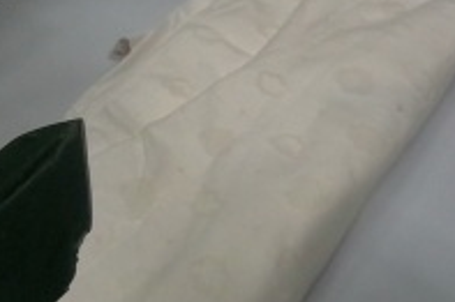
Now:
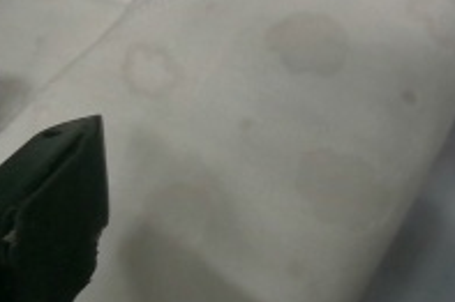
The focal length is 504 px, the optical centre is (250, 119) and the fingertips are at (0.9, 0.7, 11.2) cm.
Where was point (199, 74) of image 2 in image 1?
[298, 88]
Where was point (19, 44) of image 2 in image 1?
[190, 64]
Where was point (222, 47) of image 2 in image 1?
[311, 78]
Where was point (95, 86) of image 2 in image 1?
[241, 88]
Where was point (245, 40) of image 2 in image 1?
[323, 76]
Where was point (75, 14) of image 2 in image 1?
[223, 55]
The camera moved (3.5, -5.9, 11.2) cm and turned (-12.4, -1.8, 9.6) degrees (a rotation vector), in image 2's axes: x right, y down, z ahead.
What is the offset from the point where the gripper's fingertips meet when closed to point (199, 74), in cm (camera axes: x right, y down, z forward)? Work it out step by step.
In image 1: (298, 88)
Lens distortion: small
With the camera's turn undone = (298, 88) rotated by (12.4, 1.8, -9.6) degrees = (301, -34)
Parallax in y = -34 - 74 = -108 px
Pixels from centre = -34 - 119 = -153 px
Depth = (focal length * move down - pixels from centre * move ahead) / parallax = (504 * (-5.9) - (-153) * 11.2) / (-108) = (-2973.6 - (-1713.6)) / (-108) = -1260 / (-108) = 11.7 cm
Right of the camera = (x - centre x) * depth / focal length = (199 - 250) * 11.7 / 504 = -1.2 cm
Down from the camera = (y - centre y) * depth / focal length = (74 - 119) * 11.7 / 504 = -1.0 cm
Offset = (right, down, depth) - fingertips = (-1.2, -1.0, 11.7) - (0.9, 0.7, 11.2) = (-2.1, -1.7, 0.5) cm
Would the fingertips close on that exact spot? maybe
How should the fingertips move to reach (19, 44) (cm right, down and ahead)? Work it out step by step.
In image 1: (190, 64)
Lens distortion: small
With the camera's turn undone = (190, 64) rotated by (12.4, 1.8, -9.6) degrees = (185, -40)
Parallax in x = 185 - 19 = 166 px
Pixels from centre = 185 - 250 = -65 px
Depth = (focal length * move right - pixels from centre * move ahead) / parallax = (504 * 3.5 - (-65) * 11.2) / 166 = (1764 - (-728)) / 166 = 2492 / 166 = 15.0 cm
Right of the camera = (x - centre x) * depth / focal length = (19 - 250) * 15.0 / 504 = -6.9 cm
Down from the camera = (y - centre y) * depth / focal length = (44 - 119) * 15.0 / 504 = -2.2 cm
Offset = (right, down, depth) - fingertips = (-6.9, -2.2, 15.0) - (0.9, 0.7, 11.2) = (-7.8, -2.9, 3.8) cm
Would the fingertips close on that exact spot? no
